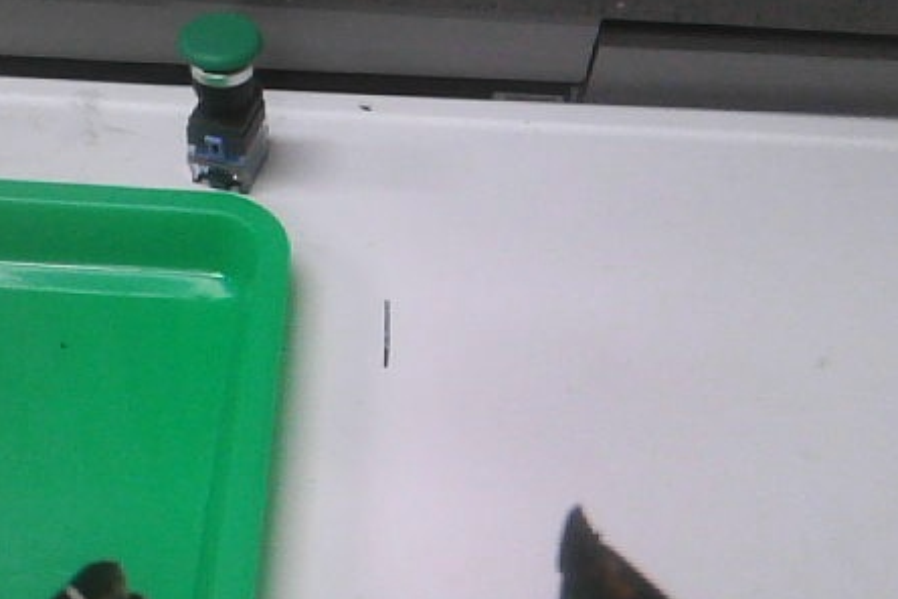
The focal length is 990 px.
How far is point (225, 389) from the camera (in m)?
0.409
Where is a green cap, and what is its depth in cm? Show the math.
Position in the image: (217, 43)
Opposite edges: (181, 42), (261, 42)
Apparent span = 261 - 181 = 80 px
Real span ≈ 3.5 cm
Depth = focal length * real span / apparent span = 990 * 3.5 / 80 = 43.3 cm
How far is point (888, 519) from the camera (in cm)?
38.2
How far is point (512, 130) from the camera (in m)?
0.523
